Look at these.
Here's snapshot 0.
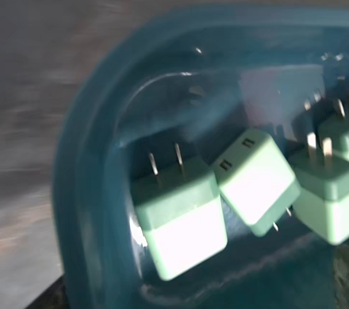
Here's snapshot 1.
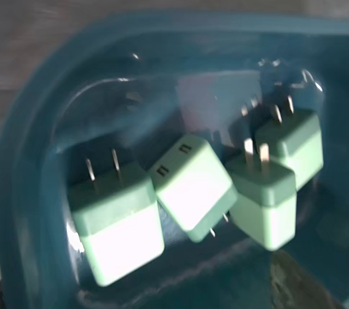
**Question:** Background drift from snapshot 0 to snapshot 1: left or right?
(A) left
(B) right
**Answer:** A

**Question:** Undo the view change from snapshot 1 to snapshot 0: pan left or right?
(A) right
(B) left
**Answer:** A

